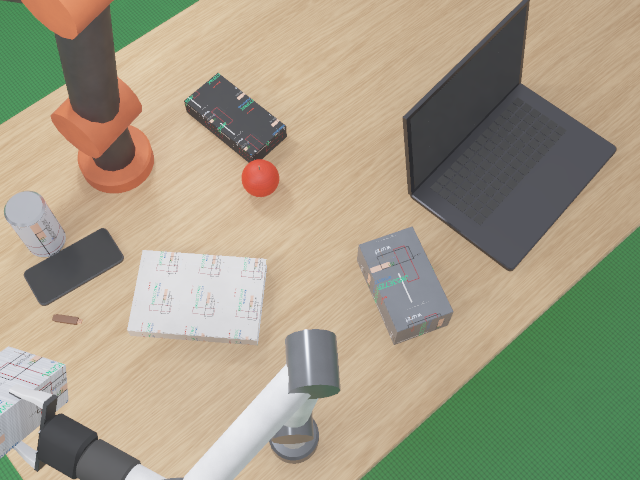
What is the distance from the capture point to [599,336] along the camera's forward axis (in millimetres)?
2086

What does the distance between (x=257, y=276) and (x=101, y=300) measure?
0.865 feet

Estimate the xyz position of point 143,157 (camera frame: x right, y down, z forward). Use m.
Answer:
(-0.312, -0.146, 1.411)

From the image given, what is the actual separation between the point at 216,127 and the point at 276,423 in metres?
0.698

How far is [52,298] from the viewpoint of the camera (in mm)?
1322

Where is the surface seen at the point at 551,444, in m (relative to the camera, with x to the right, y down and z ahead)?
(0.569, 0.503, 1.963)

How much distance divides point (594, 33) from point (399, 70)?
1.316 feet

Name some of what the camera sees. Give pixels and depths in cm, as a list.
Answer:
- laptop (497, 149): 144.7 cm
- phone (73, 266): 134.8 cm

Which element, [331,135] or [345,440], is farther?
[331,135]

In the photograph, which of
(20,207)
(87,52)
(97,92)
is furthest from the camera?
(20,207)

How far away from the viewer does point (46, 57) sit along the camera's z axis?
248.0cm

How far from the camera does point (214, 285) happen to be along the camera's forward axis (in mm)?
1314

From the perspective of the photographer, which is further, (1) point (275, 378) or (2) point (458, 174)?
(2) point (458, 174)

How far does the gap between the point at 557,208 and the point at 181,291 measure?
0.663 m

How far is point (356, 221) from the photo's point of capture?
1.396 meters

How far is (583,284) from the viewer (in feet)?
7.056

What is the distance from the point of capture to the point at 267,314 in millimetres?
1320

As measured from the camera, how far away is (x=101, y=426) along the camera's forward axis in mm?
1238
